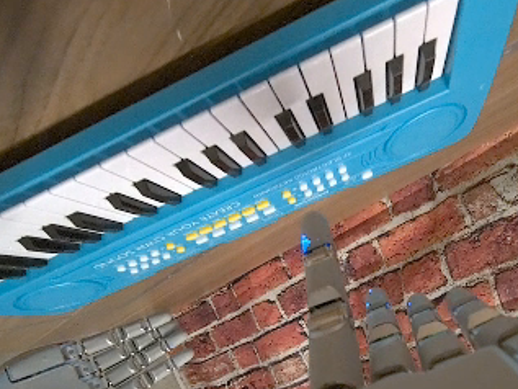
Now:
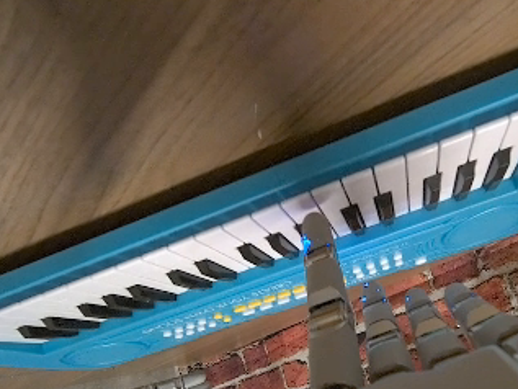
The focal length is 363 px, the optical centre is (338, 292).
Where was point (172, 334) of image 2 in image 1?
[126, 268]
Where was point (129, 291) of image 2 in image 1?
[70, 220]
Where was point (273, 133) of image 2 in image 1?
[194, 33]
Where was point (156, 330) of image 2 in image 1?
[108, 266]
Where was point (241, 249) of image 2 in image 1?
[179, 166]
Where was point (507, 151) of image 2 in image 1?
[432, 43]
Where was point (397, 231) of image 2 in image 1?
[337, 140]
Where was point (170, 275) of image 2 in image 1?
[110, 199]
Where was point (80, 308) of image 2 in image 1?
[21, 242]
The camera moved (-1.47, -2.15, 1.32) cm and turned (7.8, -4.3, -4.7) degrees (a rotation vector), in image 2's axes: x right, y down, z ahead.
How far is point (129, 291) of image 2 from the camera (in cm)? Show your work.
Match in image 1: (70, 220)
Lens distortion: small, but non-square pixels can throw off triangulation
Estimated depth ≈ 22.9 cm
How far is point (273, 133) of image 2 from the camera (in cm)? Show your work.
Match in image 1: (194, 33)
Lens distortion: small, but non-square pixels can throw off triangulation
Estimated depth ≈ 18.2 cm
